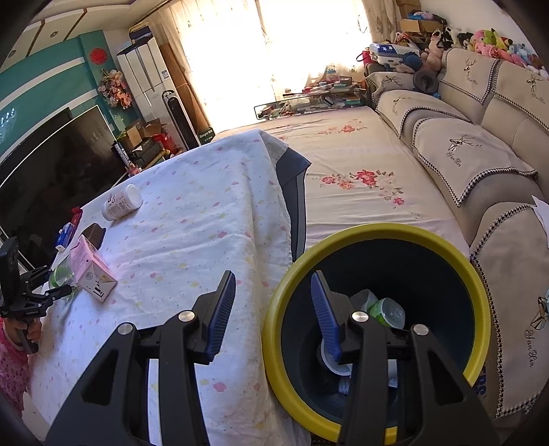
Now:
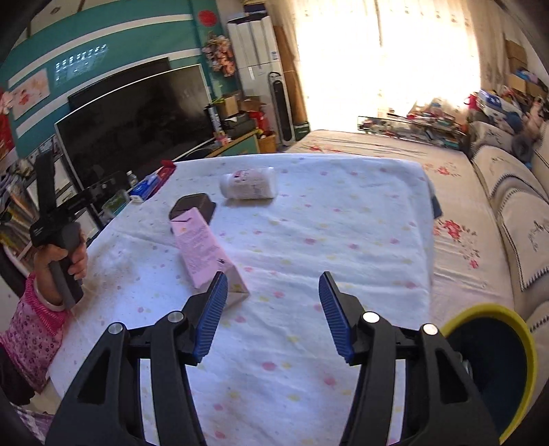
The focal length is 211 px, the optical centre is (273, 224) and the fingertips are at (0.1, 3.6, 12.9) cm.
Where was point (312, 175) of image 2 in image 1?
[165, 178]
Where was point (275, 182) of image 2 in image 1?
[138, 195]
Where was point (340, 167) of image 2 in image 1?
[185, 161]
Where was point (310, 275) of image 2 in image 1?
[150, 254]
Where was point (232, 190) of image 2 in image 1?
[109, 213]
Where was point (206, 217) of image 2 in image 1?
[97, 240]
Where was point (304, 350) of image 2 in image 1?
[144, 309]
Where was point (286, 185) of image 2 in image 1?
[148, 194]
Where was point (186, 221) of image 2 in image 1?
[77, 246]
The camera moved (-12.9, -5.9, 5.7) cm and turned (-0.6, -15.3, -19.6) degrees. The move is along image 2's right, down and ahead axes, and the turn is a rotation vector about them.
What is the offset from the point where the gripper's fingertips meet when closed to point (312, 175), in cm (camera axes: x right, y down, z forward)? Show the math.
Match in image 1: (165, 178)
Lens distortion: too large to triangulate
Depth by eye: about 34.1 cm
Right of the camera: about 6.5 cm
Down from the camera: about -8.1 cm
Offset = (right, down, depth) - fingertips = (6.5, -8.1, 34.1) - (0.1, 3.6, 12.9) = (6.4, -11.7, 21.2) cm
Between the fingers? no
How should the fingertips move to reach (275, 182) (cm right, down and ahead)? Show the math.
Match in image 1: (138, 195)
Lens distortion: too large to triangulate
Depth by eye: about 31.7 cm
Right of the camera = (x - centre x) * depth / focal length = (275 - 273) * 31.7 / 211 = 0.3 cm
Down from the camera = (y - centre y) * depth / focal length = (182 - 224) * 31.7 / 211 = -6.3 cm
Offset = (right, down, depth) - fingertips = (0.3, -6.3, 31.7) - (0.1, 3.6, 12.9) = (0.2, -9.9, 18.8) cm
Between the fingers? no
